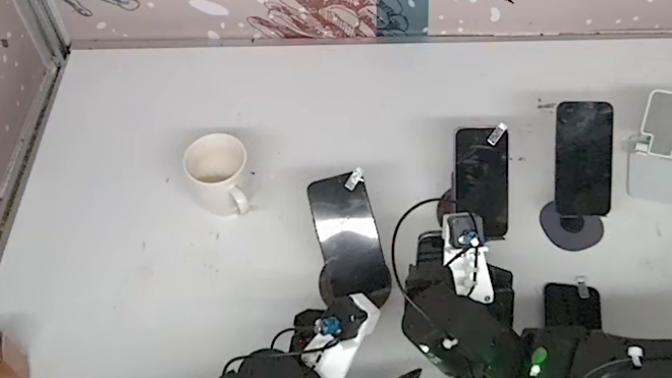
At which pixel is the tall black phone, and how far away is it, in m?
(583, 170), 0.943 m
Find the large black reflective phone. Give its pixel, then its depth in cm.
(342, 213), 87.6 cm
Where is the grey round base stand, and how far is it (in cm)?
(574, 231), 100.1 cm
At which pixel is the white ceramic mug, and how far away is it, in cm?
(215, 162), 100.2 cm
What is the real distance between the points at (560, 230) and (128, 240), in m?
0.586
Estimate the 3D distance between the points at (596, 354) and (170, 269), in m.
0.579
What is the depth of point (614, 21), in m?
1.265
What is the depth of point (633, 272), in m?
0.964
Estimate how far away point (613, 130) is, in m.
0.938
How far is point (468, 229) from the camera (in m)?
0.725
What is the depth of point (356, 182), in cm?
89.9
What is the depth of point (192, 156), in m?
0.974
